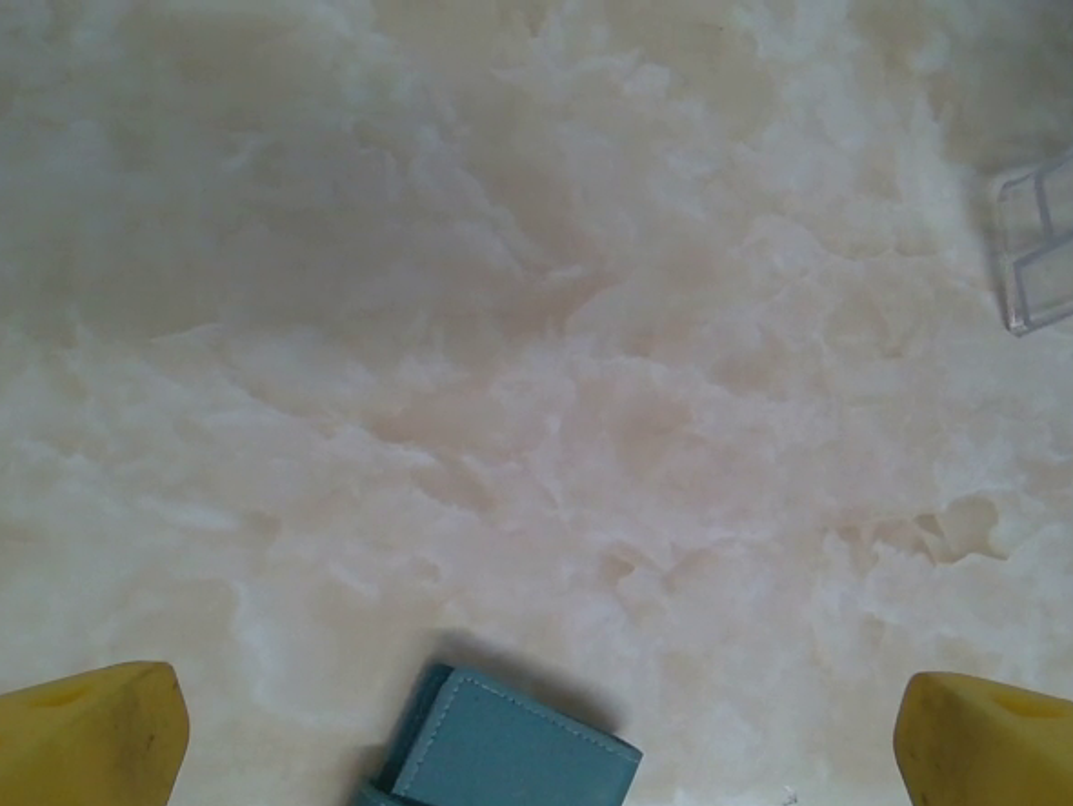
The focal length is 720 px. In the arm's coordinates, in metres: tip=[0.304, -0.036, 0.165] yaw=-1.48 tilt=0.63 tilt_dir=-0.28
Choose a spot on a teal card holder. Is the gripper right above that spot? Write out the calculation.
Teal card holder: pixel (493, 783)
Going straight down, the gripper lands at: (427, 599)
Gap right in the picture ≈ 0.019 m
Gap up in the picture ≈ -0.055 m
Picture right, in the arm's axes = (cos(yaw), sin(yaw)) = (cos(-1.48), sin(-1.48)) = (0.091, -0.996)
Picture up, in the arm's axes = (-sin(yaw), cos(yaw)) = (0.996, 0.091)
Move = gap right * picture right + gap up * picture up = 0.019 * (0.091, -0.996) + (-0.055) * (0.996, 0.091) = (-0.053, -0.024) m
Target = tip + move = (0.304, -0.036) + (-0.053, -0.024) = (0.251, -0.060) m
Length of the move = sqrt((-0.053)^2 + (-0.024)^2) = 0.058 m
Lined up (within 0.02 m)? 0.058 >= 0.02, so no
